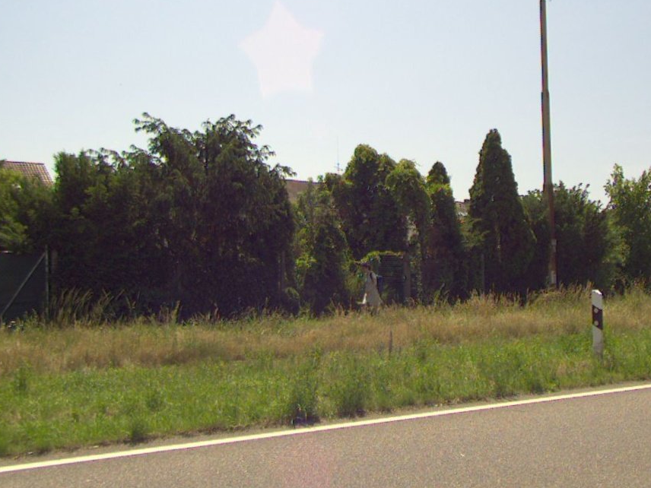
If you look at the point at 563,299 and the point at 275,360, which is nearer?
the point at 275,360

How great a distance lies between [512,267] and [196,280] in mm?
10136

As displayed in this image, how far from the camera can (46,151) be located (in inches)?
652

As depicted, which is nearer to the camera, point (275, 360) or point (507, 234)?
point (275, 360)

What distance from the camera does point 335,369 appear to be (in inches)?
340

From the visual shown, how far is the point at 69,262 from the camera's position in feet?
54.2

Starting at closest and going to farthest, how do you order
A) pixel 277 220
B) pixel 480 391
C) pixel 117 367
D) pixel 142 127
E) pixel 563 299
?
pixel 480 391 < pixel 117 367 < pixel 563 299 < pixel 142 127 < pixel 277 220

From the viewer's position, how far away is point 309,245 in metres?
19.7

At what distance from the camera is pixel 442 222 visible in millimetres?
21962

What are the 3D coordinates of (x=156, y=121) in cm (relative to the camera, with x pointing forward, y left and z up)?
(1786, 404, 282)

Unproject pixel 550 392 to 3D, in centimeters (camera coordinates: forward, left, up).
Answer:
(786, -236, -150)

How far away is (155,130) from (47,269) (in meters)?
3.94

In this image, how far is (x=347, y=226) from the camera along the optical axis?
22.7m

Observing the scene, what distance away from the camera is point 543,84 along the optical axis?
24.3 meters

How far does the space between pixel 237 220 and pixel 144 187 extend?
7.46 feet

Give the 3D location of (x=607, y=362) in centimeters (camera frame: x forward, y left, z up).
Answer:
(929, -349, -141)

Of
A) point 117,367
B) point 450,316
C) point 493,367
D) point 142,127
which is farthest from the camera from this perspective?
point 142,127

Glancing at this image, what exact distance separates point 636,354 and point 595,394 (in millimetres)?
2027

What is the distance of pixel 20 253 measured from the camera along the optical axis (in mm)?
16180

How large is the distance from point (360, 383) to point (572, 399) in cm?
211

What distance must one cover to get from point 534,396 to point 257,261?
469 inches

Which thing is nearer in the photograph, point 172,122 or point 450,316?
point 450,316

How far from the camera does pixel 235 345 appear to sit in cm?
1067
